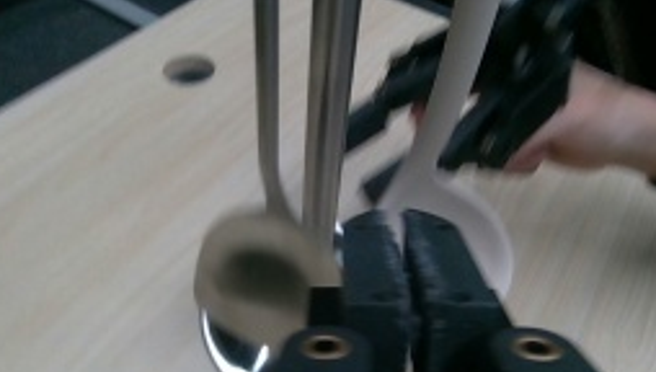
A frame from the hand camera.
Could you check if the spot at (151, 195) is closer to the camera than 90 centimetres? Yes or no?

Yes

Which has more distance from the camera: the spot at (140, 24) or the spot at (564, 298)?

The spot at (140, 24)

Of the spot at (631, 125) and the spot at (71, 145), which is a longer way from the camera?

The spot at (71, 145)

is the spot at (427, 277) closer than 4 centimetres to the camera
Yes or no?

No

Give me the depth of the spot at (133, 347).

Approximately 35.1 centimetres

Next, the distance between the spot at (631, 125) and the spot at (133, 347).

Approximately 35.1 centimetres

